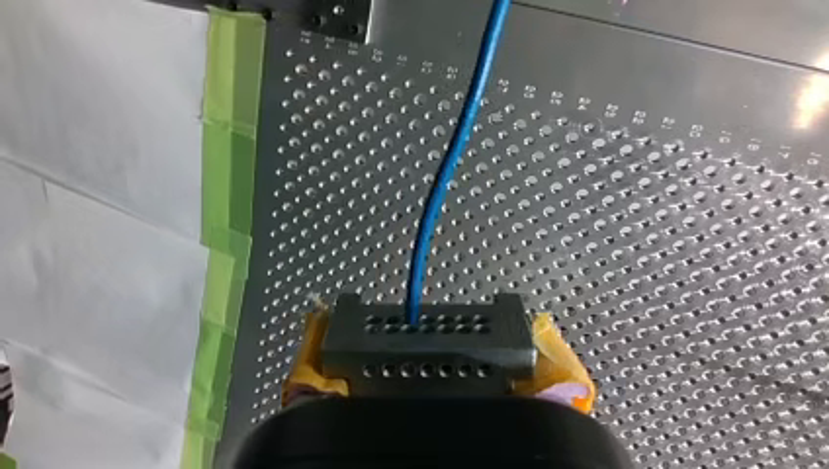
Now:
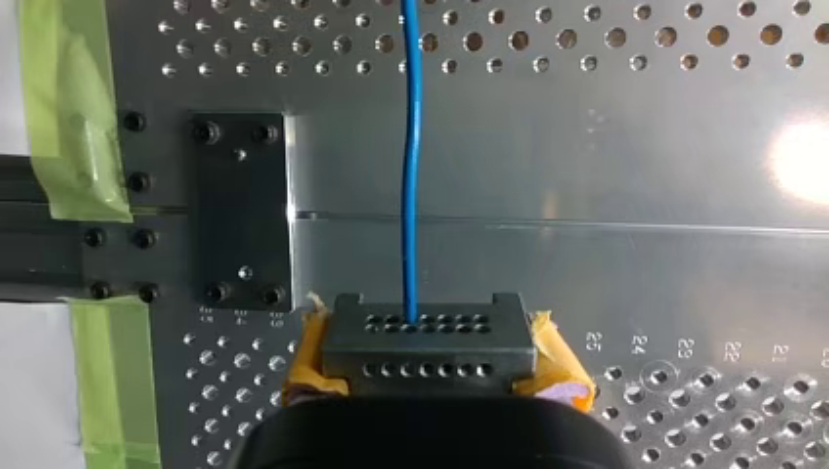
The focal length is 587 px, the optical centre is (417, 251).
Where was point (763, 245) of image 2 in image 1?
[674, 47]
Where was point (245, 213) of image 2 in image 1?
out of view
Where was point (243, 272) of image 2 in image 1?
[337, 9]
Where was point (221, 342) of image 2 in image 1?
[312, 60]
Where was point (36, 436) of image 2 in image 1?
[169, 108]
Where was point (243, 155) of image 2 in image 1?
out of view
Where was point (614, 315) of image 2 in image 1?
[573, 80]
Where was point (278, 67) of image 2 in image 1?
out of view
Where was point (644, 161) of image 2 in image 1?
out of view
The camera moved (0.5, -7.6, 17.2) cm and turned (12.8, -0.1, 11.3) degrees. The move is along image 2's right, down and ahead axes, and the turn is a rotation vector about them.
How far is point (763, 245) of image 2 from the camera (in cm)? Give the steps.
Same point in image 1: (674, 47)
Lens distortion: small
With the camera's turn undone = (674, 47) rotated by (-12.8, 0.1, -11.3) degrees = (630, 142)
Disparity in x = 630 - 763 = -133 px
Pixels from centre = 630 - 417 = 213 px
Depth = (focal length * move right - pixels from centre * move ahead) / disparity = (587 * 0.5 - 213 * 17.2) / (-133) = (293.5 - 3663.6) / (-133) = -3370.1 / (-133) = 25.3 cm
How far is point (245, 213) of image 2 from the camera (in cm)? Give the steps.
Same point in image 1: out of view, so can't triangulate
Estimated depth: about 29.5 cm
